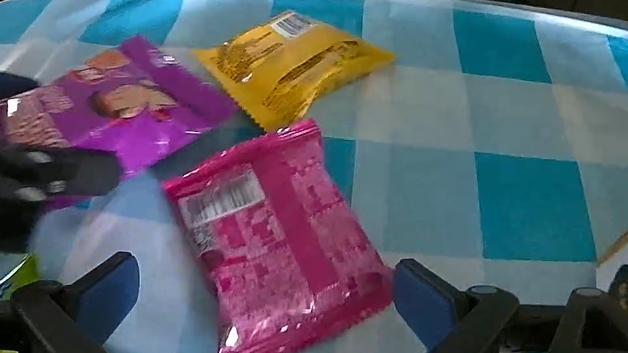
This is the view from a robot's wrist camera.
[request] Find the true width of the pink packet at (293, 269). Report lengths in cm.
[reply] Close to 6 cm.
